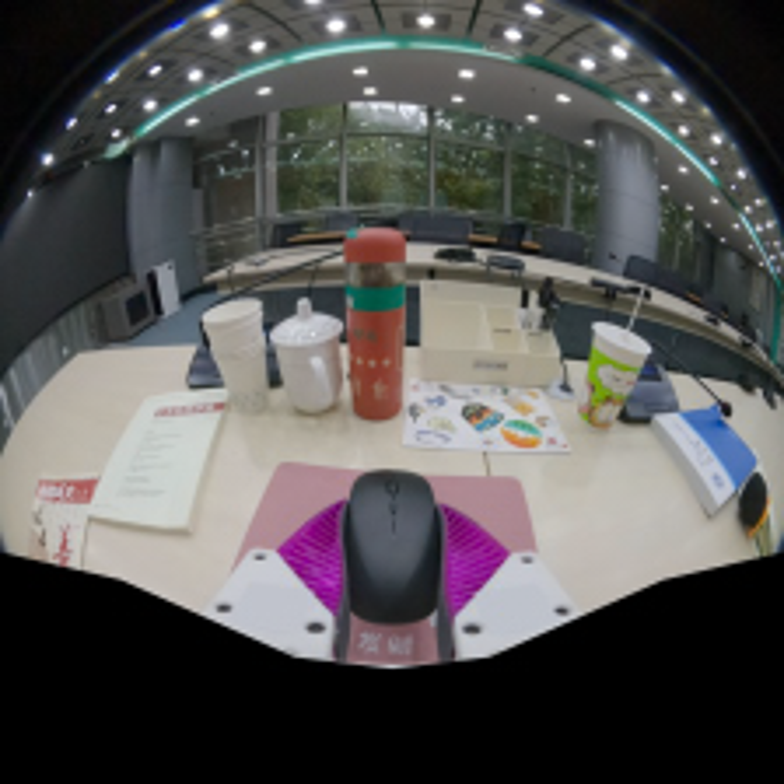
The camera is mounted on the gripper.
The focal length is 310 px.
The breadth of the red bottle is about 0.061 m.
